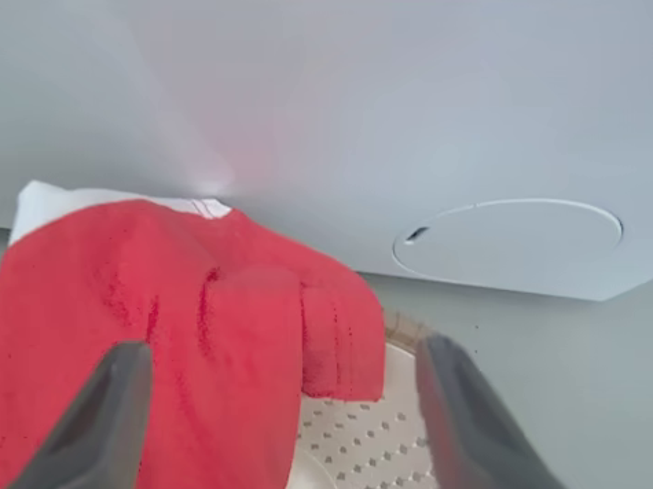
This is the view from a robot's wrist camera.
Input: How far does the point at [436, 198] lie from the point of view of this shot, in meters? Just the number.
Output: 0.320
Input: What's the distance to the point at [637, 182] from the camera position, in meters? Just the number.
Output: 0.303
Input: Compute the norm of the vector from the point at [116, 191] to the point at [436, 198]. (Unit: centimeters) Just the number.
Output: 14.9
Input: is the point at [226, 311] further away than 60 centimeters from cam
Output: No
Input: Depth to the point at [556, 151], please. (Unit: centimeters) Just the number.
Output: 28.2
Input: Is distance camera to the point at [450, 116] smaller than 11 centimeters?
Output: No
